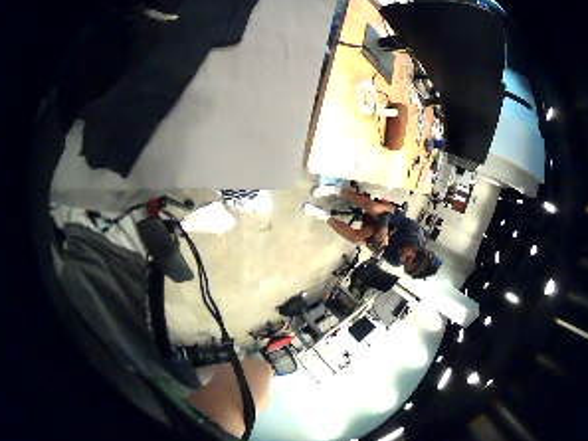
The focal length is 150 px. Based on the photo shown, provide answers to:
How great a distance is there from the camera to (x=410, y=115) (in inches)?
24.30

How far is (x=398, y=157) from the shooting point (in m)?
0.70

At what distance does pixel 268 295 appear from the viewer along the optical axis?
206.2 centimetres

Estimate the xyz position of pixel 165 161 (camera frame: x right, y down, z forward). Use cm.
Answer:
(-20.1, -8.4, 18.0)

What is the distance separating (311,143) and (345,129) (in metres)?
0.14

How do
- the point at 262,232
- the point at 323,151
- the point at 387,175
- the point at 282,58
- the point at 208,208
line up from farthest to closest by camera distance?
the point at 262,232 → the point at 208,208 → the point at 387,175 → the point at 323,151 → the point at 282,58

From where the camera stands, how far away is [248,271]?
1711 millimetres

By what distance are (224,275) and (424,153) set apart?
230.1 centimetres

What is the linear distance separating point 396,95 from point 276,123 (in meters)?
0.70

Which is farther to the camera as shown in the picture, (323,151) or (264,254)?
(264,254)

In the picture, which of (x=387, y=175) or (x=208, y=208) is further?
(x=208, y=208)

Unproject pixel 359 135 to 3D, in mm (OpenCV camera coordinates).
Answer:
(234, -294, 459)

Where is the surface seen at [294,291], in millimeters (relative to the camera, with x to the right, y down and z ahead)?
(0, 1142, 2361)

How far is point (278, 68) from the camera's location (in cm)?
18.9

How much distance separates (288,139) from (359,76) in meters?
0.39

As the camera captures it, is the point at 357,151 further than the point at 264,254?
No

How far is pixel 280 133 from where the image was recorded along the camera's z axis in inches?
10.28

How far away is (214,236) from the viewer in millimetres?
1322

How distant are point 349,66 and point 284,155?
15.16 inches

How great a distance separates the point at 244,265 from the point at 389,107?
1804mm

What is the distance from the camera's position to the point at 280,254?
1.88m

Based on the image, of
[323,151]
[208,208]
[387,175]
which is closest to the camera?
[323,151]

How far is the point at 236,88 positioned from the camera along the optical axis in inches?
7.05
